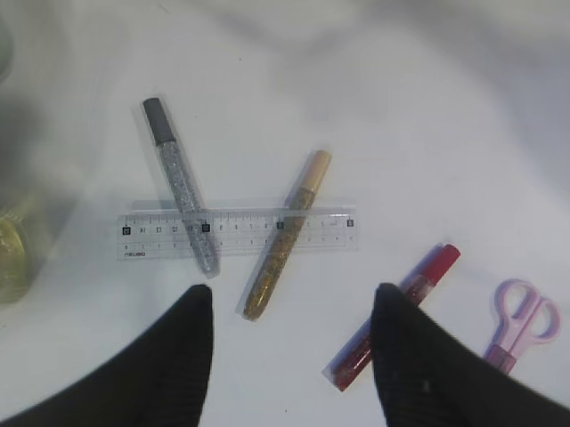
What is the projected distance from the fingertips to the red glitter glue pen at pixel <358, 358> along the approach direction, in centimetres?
13.9
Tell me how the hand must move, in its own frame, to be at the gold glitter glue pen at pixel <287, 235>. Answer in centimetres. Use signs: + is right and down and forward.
[-0.3, 5.9, 17.2]
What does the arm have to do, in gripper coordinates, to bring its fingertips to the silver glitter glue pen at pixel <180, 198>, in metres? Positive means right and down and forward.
[-0.076, 0.035, 0.178]
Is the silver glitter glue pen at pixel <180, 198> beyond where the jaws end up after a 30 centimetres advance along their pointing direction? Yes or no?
No
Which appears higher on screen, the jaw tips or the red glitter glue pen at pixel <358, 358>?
The jaw tips
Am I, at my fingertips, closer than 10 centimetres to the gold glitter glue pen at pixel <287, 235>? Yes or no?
No
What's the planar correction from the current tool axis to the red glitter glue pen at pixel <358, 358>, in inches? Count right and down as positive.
[1.8, 5.4]
